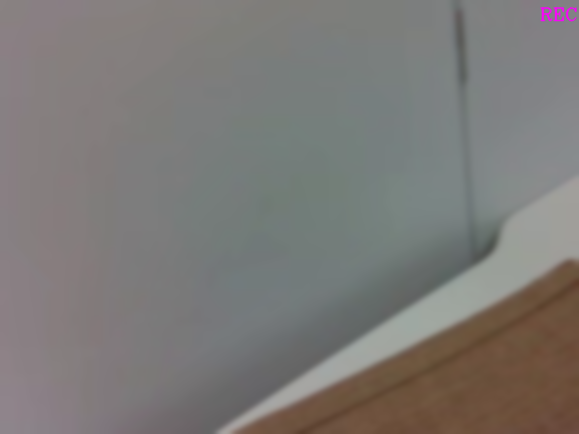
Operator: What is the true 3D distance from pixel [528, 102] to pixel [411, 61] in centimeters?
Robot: 10.3 cm
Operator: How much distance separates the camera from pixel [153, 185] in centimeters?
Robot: 27.1 cm
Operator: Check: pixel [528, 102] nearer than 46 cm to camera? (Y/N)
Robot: Y
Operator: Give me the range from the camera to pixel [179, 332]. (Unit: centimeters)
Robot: 30.2 cm
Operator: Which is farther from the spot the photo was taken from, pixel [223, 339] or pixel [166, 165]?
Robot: pixel [223, 339]
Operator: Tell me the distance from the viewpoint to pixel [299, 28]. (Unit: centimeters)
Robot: 28.4 cm
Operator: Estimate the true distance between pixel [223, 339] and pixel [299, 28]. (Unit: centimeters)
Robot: 17.6 cm
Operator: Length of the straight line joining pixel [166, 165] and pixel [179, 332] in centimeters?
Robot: 9.3 cm
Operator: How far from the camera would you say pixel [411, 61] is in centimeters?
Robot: 32.0 cm
